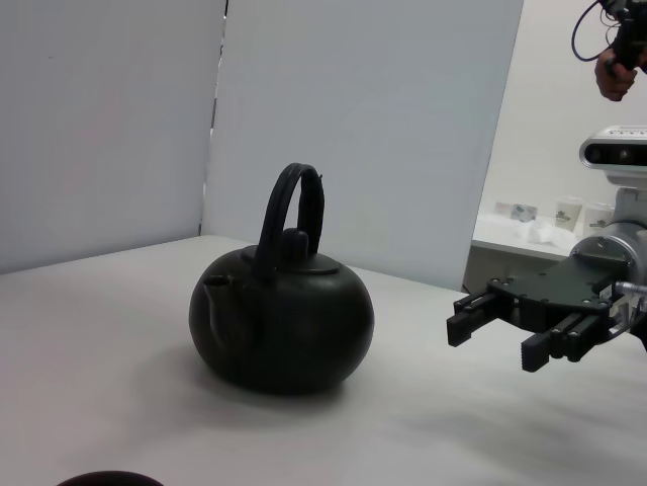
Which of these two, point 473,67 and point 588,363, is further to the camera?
point 473,67

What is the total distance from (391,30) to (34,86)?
44.9 centimetres

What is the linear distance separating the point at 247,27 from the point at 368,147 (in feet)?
0.806

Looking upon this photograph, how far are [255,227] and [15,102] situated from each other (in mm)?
415

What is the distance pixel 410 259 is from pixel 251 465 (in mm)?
556

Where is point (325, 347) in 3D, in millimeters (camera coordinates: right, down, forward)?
(5, 67, 400)

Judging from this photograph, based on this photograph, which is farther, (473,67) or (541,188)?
(541,188)

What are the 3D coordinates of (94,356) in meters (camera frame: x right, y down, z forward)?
(-0.157, 0.079, 0.440)

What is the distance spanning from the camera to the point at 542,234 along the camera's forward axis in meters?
2.189

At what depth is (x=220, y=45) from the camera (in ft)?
2.920

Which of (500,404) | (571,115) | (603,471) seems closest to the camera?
(603,471)

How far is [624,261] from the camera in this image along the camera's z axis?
405 mm

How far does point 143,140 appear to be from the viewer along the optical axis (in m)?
0.761

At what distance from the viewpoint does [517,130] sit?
2515mm

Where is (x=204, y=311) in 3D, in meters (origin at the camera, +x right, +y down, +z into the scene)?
(-0.075, 0.044, 0.415)

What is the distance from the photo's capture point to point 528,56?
245.4cm

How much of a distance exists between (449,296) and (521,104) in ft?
6.339

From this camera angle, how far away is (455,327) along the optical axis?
374 mm

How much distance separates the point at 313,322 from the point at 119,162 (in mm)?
432

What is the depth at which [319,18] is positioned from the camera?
0.845 metres

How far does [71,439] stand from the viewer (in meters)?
0.331

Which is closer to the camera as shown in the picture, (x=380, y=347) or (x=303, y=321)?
(x=303, y=321)

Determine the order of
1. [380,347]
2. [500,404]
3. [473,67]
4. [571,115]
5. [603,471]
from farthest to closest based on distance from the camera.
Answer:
1. [571,115]
2. [473,67]
3. [380,347]
4. [500,404]
5. [603,471]
